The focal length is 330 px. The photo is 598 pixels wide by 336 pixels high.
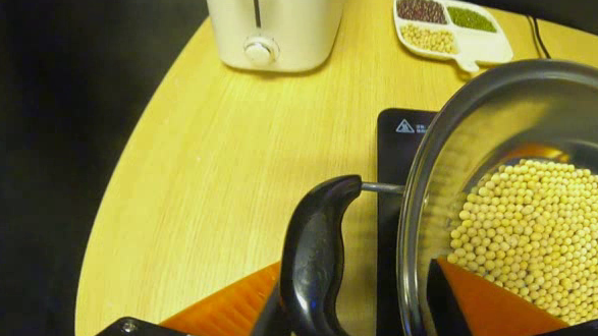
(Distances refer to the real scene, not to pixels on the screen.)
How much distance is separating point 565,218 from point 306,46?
277 mm

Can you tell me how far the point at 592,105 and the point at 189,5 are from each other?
23.10 inches

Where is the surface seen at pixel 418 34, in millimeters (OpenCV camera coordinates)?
(141, -185, 346)

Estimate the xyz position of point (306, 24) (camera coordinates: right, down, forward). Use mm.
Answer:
(2, -142, 262)

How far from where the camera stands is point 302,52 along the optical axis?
0.957 feet

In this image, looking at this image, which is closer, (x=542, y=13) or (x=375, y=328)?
(x=375, y=328)

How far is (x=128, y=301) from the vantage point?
20.4cm

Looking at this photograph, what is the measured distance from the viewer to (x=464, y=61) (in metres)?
0.315

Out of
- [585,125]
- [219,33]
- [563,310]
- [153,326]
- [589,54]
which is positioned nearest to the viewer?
[153,326]

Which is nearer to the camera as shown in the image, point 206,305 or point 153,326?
point 153,326

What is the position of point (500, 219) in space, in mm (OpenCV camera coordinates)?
(128, 42, 181)

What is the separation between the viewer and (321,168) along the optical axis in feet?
0.844

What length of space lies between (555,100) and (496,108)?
50mm

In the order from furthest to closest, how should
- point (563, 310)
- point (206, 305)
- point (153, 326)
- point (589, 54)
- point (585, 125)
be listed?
point (589, 54) → point (585, 125) → point (563, 310) → point (206, 305) → point (153, 326)

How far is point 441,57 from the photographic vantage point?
32.5cm

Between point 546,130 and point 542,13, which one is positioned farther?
point 542,13

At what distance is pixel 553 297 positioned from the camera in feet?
0.468

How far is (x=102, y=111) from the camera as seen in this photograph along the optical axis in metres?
0.538

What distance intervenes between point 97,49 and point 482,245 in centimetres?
62.7

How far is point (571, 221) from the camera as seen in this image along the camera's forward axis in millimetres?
169

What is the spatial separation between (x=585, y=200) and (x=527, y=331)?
0.176 m

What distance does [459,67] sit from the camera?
32.3cm

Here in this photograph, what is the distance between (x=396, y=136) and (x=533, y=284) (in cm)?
15.0
